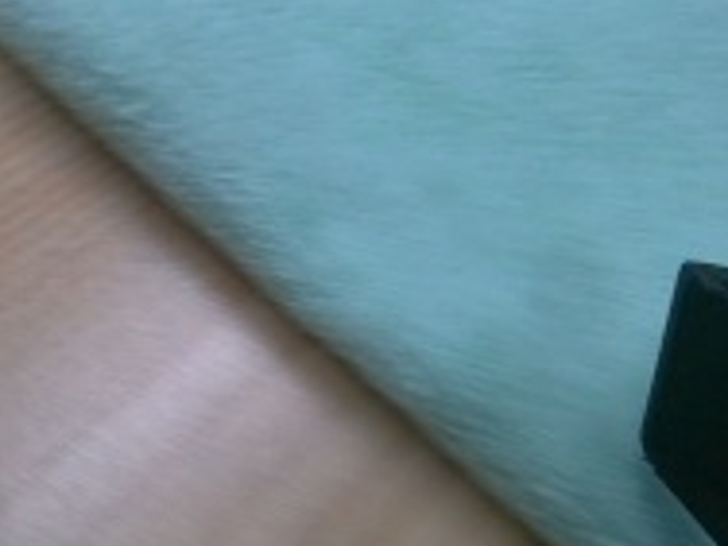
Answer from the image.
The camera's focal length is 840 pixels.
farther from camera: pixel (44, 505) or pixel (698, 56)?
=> Pixel (698, 56) lies farther out.
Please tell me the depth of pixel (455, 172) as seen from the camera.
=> 12.7 cm or so.
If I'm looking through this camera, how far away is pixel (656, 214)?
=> 12.0 cm from the camera.
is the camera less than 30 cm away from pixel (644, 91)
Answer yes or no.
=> yes
